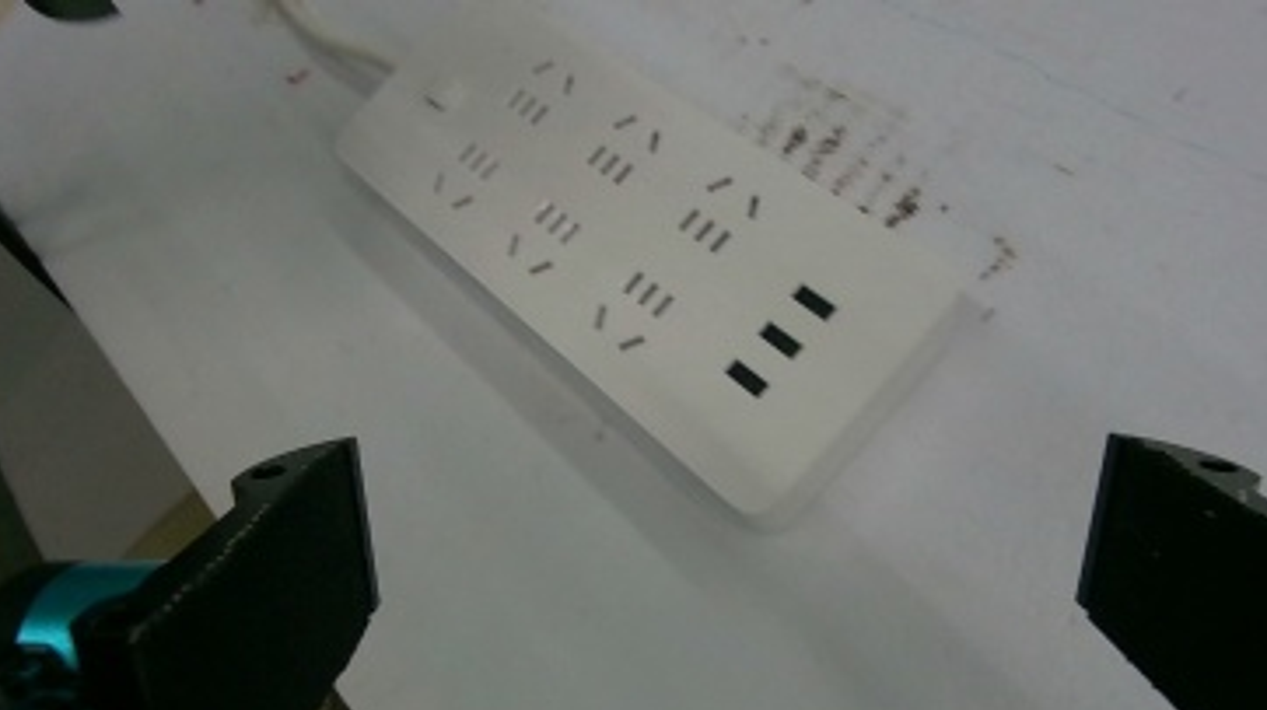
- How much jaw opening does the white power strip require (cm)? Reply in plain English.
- Somewhere near 8.4 centimeters.
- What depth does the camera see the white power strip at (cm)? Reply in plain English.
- It's roughly 22.8 centimeters from the lens.
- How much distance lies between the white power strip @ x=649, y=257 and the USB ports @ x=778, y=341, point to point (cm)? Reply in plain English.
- Somewhere around 4.9 centimeters.
